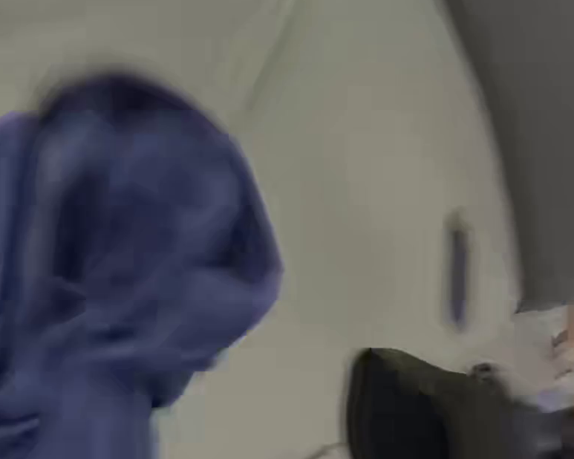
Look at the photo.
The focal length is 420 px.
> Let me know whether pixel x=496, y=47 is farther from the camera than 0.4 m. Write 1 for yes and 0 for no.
1
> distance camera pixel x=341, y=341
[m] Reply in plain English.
In camera coordinates, pixel x=341, y=341 has a depth of 0.356 m.
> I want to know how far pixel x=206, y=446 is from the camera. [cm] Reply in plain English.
Relative to the camera, pixel x=206, y=446 sits at a depth of 24.0 cm.
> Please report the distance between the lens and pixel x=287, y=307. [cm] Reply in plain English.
Pixel x=287, y=307 sits 31.0 cm from the camera.
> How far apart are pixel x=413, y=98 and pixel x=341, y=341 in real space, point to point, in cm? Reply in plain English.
The segment joining pixel x=413, y=98 and pixel x=341, y=341 has a length of 39.1 cm.
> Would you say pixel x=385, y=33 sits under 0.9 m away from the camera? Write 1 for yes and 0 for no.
1
